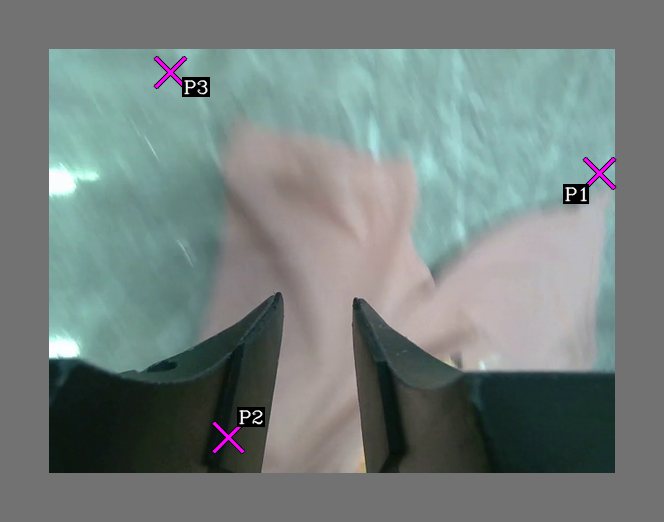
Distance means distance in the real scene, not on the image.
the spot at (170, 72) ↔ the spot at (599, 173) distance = 55.5 cm
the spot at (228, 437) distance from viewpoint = 7.4 cm
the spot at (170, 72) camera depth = 19.6 cm
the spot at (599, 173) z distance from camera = 48.6 cm
